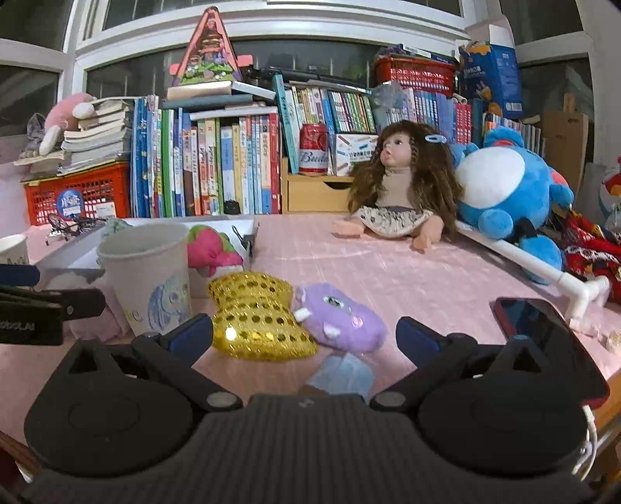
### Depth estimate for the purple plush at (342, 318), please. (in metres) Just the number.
0.196

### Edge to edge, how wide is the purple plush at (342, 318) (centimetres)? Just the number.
4.1

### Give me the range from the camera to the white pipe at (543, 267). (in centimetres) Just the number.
27.0

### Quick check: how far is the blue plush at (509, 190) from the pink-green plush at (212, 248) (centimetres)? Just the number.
40.0

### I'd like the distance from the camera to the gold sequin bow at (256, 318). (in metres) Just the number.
0.201

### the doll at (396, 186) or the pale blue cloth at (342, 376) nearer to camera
pale blue cloth

